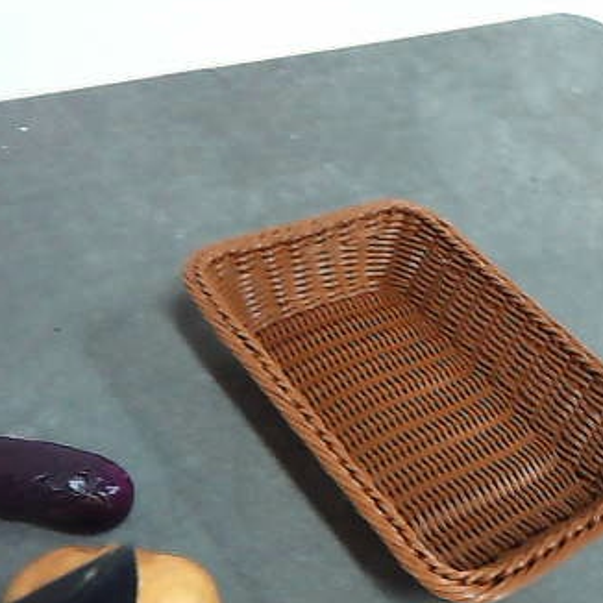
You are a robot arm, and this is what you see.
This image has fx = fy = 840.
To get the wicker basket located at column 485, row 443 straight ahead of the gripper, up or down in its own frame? It's down in the gripper's frame.
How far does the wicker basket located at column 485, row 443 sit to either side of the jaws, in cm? Close to 4.1 centimetres to the right.
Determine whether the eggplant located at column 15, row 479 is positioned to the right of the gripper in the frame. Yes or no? no
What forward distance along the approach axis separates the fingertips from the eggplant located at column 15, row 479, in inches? 10.6 inches along the approach axis.
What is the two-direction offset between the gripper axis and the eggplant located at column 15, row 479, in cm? Go 20.6 centimetres to the left and 11.6 centimetres down.
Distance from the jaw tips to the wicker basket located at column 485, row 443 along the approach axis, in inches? Around 15.2 inches to go.
